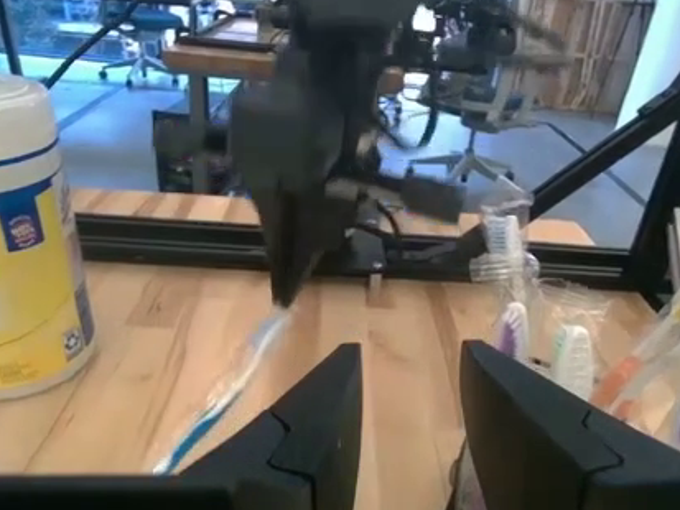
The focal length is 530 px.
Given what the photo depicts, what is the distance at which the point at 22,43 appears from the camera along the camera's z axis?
391.9cm

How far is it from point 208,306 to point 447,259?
0.255m

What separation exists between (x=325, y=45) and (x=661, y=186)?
437 mm

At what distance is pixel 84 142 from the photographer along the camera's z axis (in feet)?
10.498

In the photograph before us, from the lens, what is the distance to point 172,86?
13.303 feet

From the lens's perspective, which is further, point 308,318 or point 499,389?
point 308,318

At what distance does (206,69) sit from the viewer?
5.618 ft

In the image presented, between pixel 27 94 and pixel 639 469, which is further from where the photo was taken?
pixel 27 94

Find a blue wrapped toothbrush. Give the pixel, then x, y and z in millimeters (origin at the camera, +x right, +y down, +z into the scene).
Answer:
(224,394), at (-89, 108, 418)

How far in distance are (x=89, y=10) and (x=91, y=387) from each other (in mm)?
4143

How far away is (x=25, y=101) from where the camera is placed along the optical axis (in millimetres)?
336

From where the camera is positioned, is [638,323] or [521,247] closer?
[521,247]

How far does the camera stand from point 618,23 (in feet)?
14.545

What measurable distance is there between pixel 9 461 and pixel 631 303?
0.588 meters

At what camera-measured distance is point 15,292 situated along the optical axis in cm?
36.3

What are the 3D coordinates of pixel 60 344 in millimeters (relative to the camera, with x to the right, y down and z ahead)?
(-206, 66, 402)

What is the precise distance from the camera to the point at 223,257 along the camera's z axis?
578 mm

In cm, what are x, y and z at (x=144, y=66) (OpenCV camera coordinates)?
(-143.1, -138.2, 399.2)
